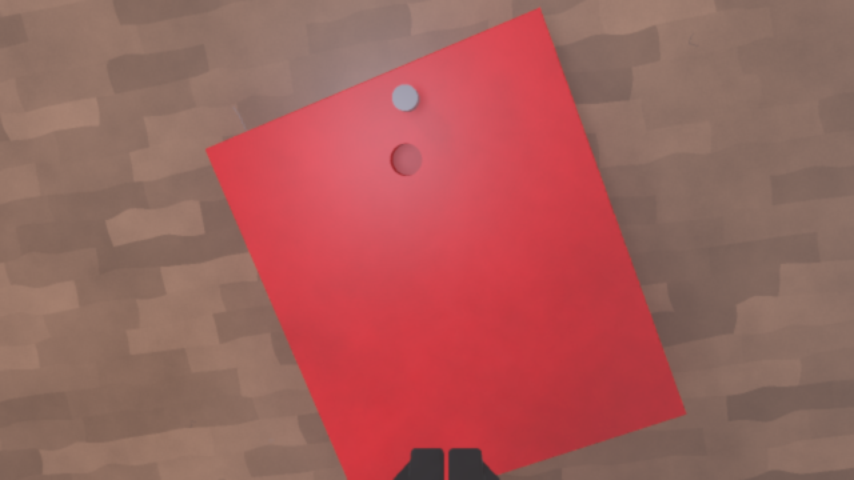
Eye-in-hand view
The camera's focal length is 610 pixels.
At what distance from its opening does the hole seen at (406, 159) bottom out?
0.4 inches.
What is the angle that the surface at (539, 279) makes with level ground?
0°.
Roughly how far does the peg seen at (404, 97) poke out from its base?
0.4 inches.
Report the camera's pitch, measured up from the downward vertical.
10°.
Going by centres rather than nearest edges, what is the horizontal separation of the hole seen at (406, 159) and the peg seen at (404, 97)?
1.1 inches.
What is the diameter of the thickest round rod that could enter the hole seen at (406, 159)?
0.6 inches.
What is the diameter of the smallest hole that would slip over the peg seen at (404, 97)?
0.5 inches.
